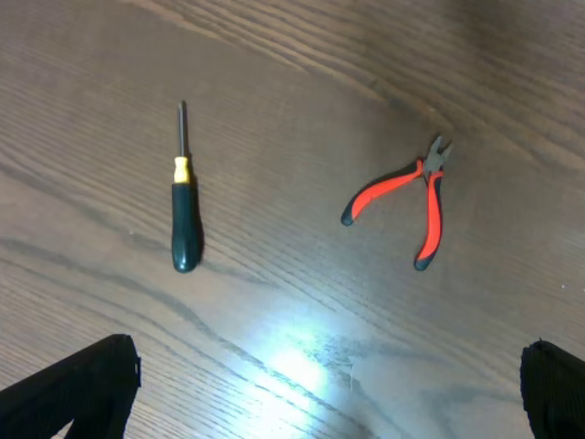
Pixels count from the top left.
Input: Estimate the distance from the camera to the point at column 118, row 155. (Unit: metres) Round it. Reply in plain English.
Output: 0.38 m from the camera.
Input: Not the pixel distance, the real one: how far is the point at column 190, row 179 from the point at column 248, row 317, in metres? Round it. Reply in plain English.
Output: ~0.13 m
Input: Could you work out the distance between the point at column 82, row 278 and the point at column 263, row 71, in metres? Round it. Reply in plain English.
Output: About 0.25 m.
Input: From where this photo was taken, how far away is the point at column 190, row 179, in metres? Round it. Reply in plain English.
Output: About 0.36 m.
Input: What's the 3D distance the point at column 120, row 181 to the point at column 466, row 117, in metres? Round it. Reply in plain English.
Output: Roughly 0.31 m in a straight line.
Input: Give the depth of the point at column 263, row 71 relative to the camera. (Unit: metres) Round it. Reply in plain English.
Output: The point at column 263, row 71 sits about 0.35 m away.
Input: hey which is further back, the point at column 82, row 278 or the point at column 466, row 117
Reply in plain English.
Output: The more distant is the point at column 82, row 278.
